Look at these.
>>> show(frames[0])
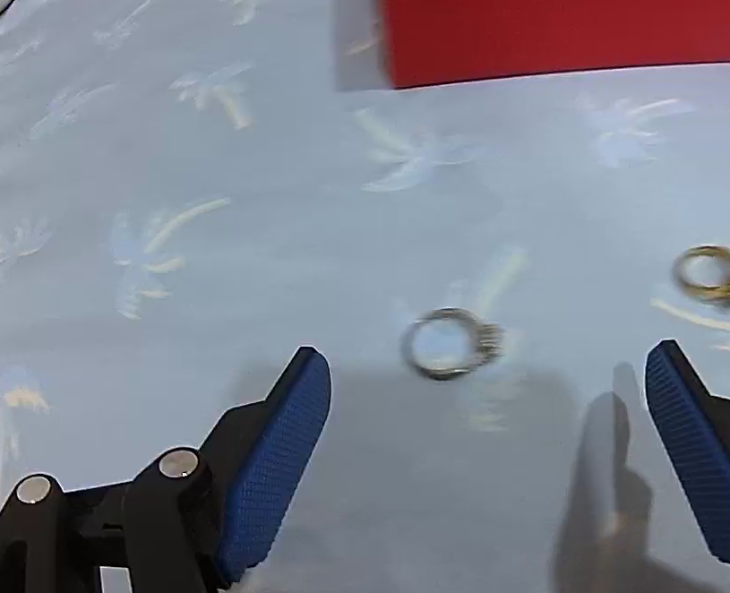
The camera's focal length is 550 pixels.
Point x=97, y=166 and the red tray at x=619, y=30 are 224 mm apart.
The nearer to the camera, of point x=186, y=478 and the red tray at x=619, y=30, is point x=186, y=478.
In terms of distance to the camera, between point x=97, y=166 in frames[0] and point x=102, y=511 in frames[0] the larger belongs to point x=97, y=166 in frames[0].
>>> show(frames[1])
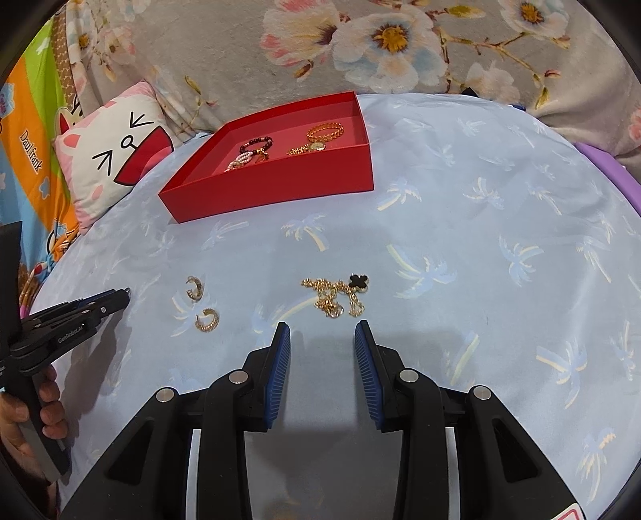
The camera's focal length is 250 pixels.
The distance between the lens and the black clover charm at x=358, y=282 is 157 mm.
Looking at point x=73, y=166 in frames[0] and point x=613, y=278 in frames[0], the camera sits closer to point x=613, y=278 in frames[0].
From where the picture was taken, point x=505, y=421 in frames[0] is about 131 mm away.
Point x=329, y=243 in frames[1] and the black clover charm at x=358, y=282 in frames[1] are 46 mm apart.
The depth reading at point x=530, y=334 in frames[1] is 104 mm.
